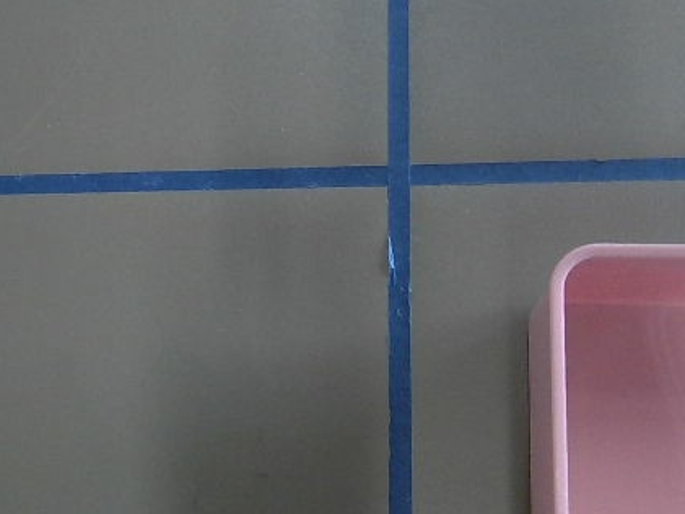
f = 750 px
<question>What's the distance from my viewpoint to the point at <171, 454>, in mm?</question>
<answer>The camera is 346 millimetres from the point at <171, 454>.</answer>
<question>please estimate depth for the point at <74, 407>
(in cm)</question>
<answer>The depth is 35.2 centimetres.</answer>
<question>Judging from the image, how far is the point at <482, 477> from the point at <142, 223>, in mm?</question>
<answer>About 195 millimetres.</answer>
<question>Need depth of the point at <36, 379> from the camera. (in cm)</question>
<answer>35.5 centimetres from the camera.</answer>
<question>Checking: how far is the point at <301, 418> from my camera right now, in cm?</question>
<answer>It's 34.4 centimetres away.</answer>
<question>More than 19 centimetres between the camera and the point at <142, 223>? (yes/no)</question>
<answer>yes</answer>
